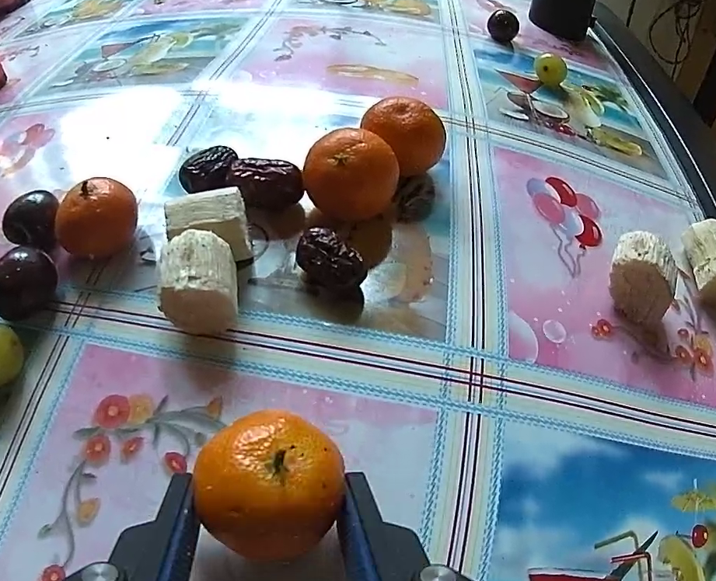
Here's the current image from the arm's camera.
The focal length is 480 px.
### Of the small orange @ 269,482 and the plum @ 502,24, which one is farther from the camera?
The plum

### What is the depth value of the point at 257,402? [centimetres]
14.2 centimetres

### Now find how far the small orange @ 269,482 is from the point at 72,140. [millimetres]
226 millimetres

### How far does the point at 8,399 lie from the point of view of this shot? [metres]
0.132 metres

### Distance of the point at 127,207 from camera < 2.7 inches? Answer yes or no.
No

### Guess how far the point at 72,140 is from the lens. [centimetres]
22.1 centimetres

